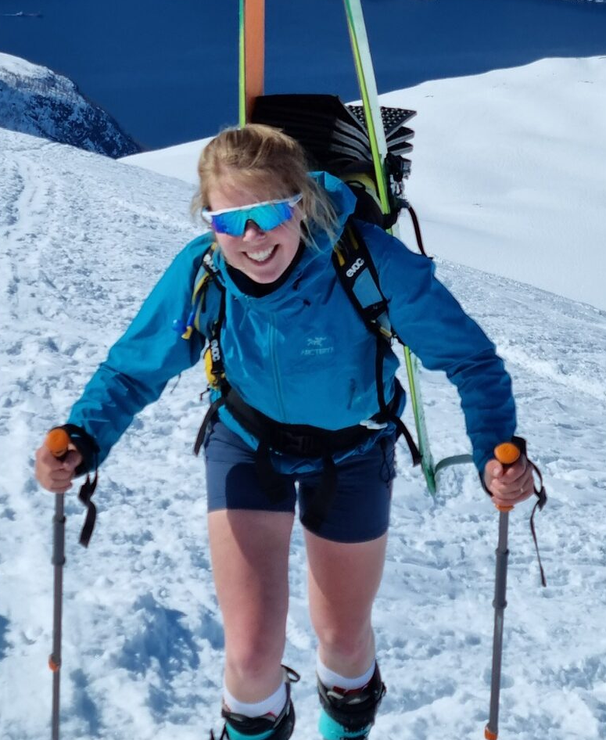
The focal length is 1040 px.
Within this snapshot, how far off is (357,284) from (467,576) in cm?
288

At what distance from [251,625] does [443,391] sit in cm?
610

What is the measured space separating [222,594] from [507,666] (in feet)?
6.37

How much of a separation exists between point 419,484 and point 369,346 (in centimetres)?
364

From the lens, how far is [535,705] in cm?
412

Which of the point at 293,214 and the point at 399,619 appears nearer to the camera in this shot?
the point at 293,214

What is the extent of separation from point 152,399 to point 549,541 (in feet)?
11.1

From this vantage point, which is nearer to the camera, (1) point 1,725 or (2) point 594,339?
(1) point 1,725

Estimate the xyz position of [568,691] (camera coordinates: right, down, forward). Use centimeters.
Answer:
(107, 130, 424)

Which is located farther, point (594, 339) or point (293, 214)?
point (594, 339)

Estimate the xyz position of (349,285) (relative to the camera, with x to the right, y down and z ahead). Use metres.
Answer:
(0.12, -0.22, 2.72)

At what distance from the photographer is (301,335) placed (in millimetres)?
2741

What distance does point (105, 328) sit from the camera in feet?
29.2

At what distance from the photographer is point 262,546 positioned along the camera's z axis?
2.87 metres

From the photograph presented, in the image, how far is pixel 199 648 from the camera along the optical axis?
13.9ft

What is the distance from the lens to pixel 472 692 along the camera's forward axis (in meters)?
4.13

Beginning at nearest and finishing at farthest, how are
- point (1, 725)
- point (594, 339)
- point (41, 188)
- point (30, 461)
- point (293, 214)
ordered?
point (293, 214)
point (1, 725)
point (30, 461)
point (594, 339)
point (41, 188)

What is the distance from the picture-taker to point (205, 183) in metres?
2.77

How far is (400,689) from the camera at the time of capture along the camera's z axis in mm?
4107

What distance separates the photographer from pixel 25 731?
3.51m

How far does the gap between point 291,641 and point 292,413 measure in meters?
1.89

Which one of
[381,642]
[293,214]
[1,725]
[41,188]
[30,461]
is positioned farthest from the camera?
[41,188]

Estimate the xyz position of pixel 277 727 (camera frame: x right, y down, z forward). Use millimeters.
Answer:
(-74, 1035, 3066)
